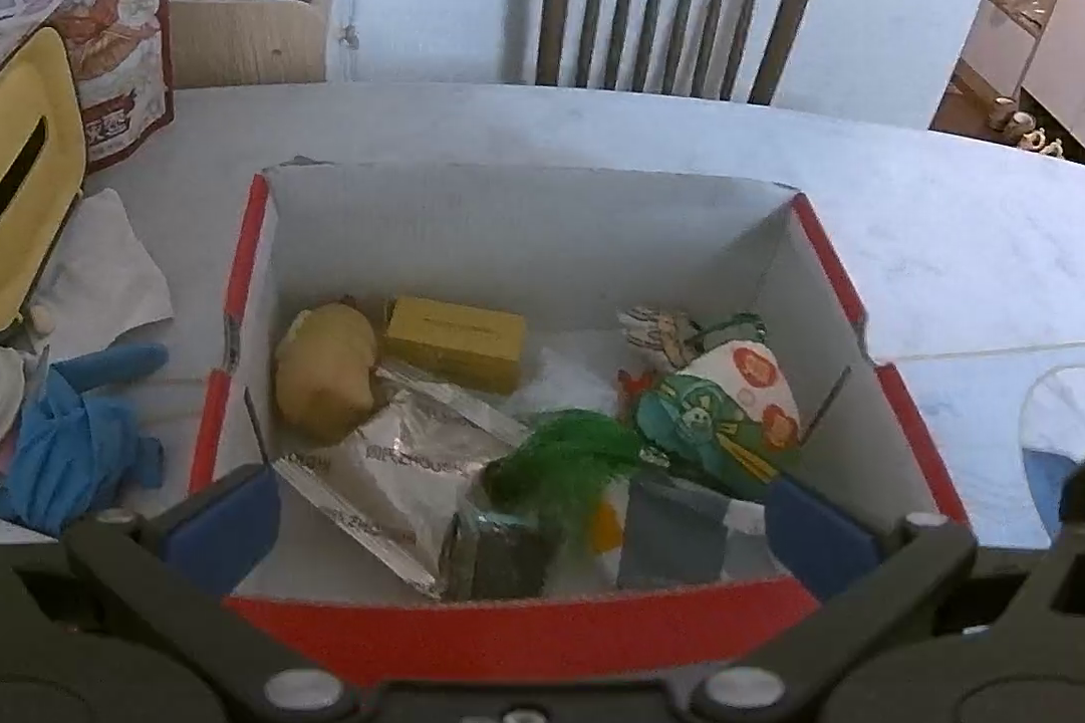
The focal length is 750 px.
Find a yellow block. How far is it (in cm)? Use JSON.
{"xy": [473, 345], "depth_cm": 35.8}
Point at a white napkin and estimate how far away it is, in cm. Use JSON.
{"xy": [99, 287], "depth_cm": 39.1}
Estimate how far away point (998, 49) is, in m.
2.59
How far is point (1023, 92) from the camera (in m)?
2.46
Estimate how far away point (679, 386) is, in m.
0.30
